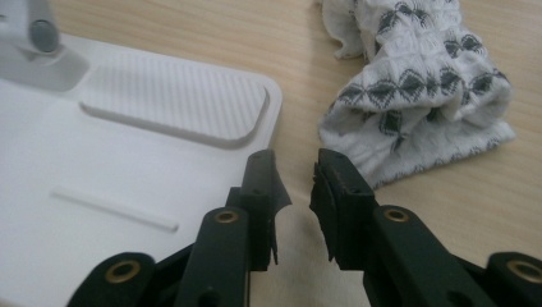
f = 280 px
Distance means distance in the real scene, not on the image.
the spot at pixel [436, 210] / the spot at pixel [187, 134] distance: 4.6 inches
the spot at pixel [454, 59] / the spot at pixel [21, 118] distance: 8.5 inches
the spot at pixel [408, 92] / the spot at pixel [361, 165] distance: 1.2 inches
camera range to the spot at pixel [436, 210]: 5.0 inches
